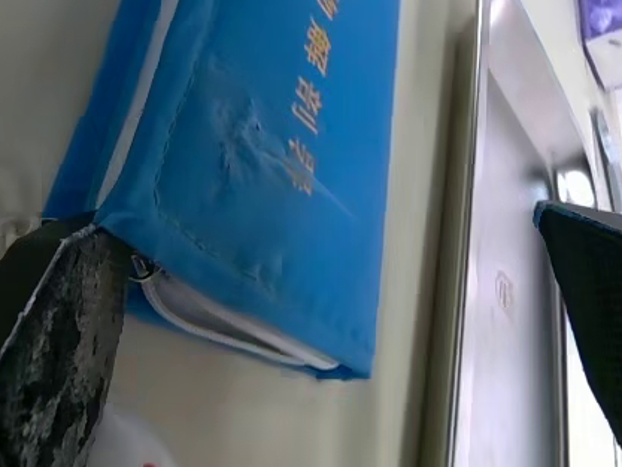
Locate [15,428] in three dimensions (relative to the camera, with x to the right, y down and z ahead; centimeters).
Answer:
(-3.0, 2.0, 5.9)

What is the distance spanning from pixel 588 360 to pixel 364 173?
0.072 meters

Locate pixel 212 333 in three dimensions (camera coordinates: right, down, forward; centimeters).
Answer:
(-1.9, 1.9, 11.5)

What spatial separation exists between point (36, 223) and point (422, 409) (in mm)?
149

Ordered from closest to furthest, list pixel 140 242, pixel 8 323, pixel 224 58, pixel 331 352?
pixel 8 323
pixel 140 242
pixel 224 58
pixel 331 352

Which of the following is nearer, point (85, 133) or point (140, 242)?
point (140, 242)

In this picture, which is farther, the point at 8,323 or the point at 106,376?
the point at 106,376

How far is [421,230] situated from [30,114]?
155mm

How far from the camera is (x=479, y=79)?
0.246 m

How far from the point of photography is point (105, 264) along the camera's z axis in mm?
84

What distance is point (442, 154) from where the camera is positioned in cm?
25.1

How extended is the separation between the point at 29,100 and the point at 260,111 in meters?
0.042

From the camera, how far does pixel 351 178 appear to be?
0.142m

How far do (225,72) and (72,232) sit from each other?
0.043 m

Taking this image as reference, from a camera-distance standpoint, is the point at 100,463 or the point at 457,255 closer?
the point at 100,463

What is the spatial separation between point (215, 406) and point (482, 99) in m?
0.173

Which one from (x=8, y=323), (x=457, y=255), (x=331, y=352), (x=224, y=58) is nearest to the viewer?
(x=8, y=323)

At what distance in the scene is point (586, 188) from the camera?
0.417m

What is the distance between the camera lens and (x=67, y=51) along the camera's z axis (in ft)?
0.349

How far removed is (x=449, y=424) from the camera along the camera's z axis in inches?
7.54

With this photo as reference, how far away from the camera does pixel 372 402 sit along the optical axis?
181mm

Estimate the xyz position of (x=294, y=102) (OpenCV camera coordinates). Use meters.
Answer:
(-0.004, -0.028, 0.122)

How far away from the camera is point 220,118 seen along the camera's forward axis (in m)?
0.100
